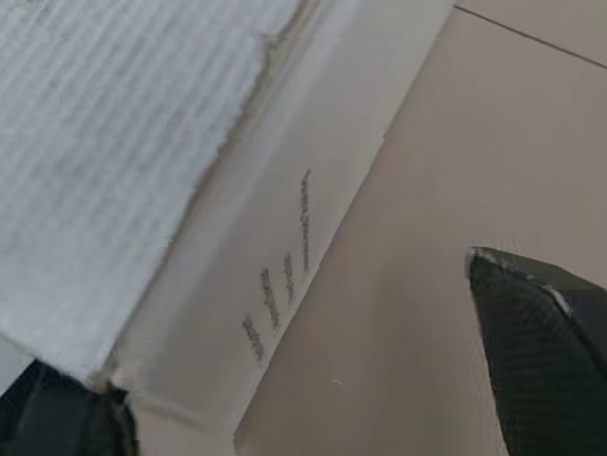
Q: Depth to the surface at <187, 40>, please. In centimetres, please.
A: 7.3 centimetres
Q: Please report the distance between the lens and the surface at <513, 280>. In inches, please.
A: 3.9 inches
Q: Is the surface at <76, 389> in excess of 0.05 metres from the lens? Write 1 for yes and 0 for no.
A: 1
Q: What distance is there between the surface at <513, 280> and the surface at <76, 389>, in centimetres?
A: 6.6 centimetres
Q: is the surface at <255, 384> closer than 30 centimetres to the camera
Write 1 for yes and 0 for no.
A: 1
